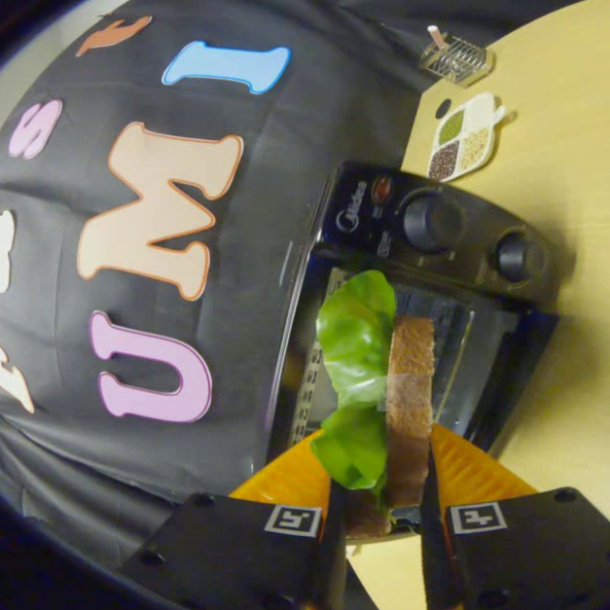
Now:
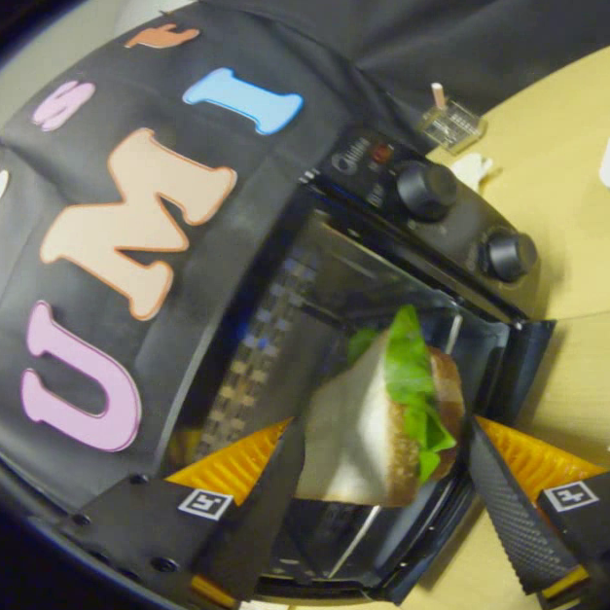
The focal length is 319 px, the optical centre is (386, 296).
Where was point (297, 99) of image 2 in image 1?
[283, 52]
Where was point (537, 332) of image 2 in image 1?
[543, 323]
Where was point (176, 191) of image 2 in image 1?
[188, 172]
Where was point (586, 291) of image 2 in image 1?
[597, 280]
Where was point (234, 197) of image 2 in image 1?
[248, 162]
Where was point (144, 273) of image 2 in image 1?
[182, 258]
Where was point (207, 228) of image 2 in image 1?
[229, 198]
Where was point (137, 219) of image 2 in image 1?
[159, 210]
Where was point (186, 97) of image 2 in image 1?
[165, 80]
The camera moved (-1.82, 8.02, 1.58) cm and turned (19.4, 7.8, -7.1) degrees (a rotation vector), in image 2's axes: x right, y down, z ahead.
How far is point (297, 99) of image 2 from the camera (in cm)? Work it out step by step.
Match in image 1: (283, 52)
Lens distortion: too large to triangulate
Estimated depth: about 64.7 cm
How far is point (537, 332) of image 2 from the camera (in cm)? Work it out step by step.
Match in image 1: (543, 323)
Lens distortion: too large to triangulate
Estimated depth: about 19.0 cm
